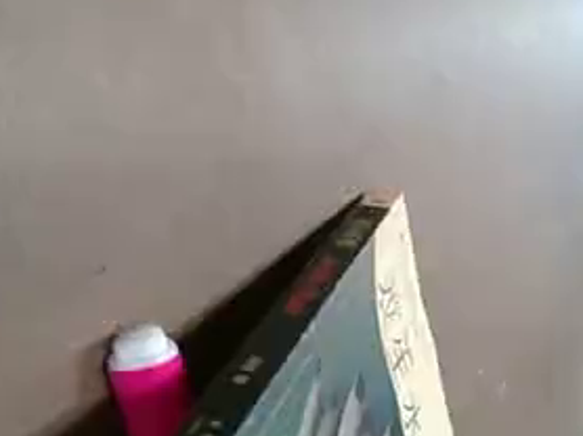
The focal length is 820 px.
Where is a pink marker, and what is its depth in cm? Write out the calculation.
Location: (145, 369)
Opposite edges: (118, 403), (184, 381)
Span in pixels = sqrt((184 - 118)^2 + (403 - 381)^2) = 70 px
Actual span: about 1.5 cm
Depth = focal length * actual span / span in pixels = 820 * 1.5 / 70 = 17.6 cm
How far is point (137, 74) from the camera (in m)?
0.192
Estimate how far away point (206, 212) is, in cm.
21.4
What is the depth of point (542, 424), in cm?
53.1
